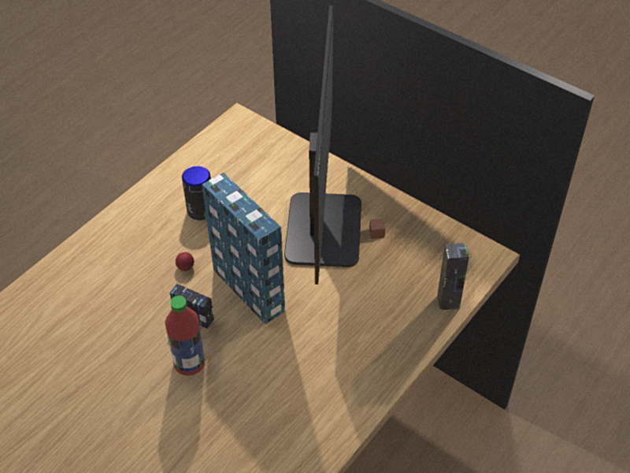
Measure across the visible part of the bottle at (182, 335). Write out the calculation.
Physical span ≈ 6.4 cm
Opposite edges: (167, 338), (200, 332)
Apparent span = √((200 - 167)² + (338 - 332)²) = 34 px
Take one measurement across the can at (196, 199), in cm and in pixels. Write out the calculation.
Physical span ≈ 13.0 cm
Opposite edges: (196, 165), (196, 219)
Apparent span = 219 - 165 = 54 px
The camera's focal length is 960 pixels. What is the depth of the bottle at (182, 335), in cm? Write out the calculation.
Depth = focal length · physical span / apparent span = 960 · 6.4 / 34 = 180.7 cm
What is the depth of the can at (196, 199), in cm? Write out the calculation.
Depth = focal length · physical span / apparent span = 960 · 13.0 / 54 = 231.1 cm
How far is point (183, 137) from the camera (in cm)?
373.7
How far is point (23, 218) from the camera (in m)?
3.462
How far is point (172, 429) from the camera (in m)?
1.895
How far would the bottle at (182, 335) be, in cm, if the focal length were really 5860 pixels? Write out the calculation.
Depth = focal length · physical span / apparent span = 5860 · 6.4 / 34 = 1103.1 cm
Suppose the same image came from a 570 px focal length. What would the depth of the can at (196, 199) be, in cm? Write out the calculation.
Depth = focal length · physical span / apparent span = 570 · 13.0 / 54 = 137.2 cm
